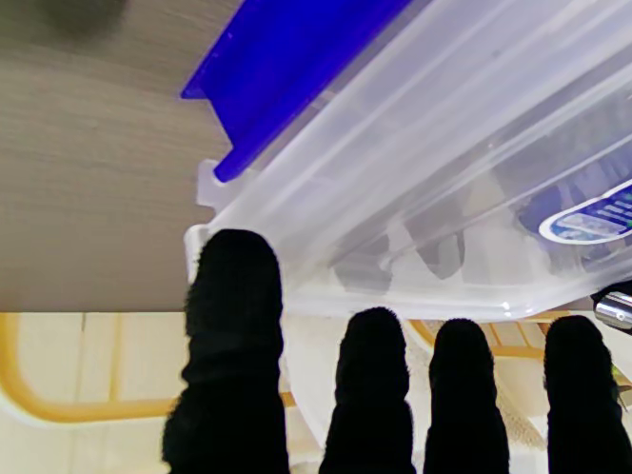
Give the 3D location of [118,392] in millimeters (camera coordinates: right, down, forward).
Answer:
(-115, 94, 352)

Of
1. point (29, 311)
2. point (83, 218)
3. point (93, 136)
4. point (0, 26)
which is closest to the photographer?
point (0, 26)

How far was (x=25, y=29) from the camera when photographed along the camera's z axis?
15.1 centimetres

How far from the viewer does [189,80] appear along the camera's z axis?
0.17 metres

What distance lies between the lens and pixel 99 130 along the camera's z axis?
19.2 centimetres

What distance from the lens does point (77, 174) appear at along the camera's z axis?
21.7 centimetres

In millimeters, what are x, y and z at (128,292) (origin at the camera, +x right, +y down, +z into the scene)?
(-105, 32, 335)

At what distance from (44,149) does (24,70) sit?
0.04 meters

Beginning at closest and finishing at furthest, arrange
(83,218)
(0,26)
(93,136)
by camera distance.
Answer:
(0,26) → (93,136) → (83,218)

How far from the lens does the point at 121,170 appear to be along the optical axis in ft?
0.71

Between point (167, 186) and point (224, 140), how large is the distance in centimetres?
4.0

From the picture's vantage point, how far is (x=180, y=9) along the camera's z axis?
0.479 feet

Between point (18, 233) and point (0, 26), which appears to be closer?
point (0, 26)

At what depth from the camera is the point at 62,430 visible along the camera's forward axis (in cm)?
34.0

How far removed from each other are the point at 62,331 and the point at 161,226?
0.448 ft

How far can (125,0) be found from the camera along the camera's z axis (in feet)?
0.47

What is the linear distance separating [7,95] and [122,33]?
4.5 centimetres

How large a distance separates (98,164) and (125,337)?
182 millimetres

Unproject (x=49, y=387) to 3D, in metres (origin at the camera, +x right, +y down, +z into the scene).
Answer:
(-0.148, 0.087, 0.343)

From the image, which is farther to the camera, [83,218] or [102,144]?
[83,218]

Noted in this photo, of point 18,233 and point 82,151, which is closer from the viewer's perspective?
point 82,151

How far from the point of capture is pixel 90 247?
0.28 metres

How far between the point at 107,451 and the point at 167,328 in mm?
77
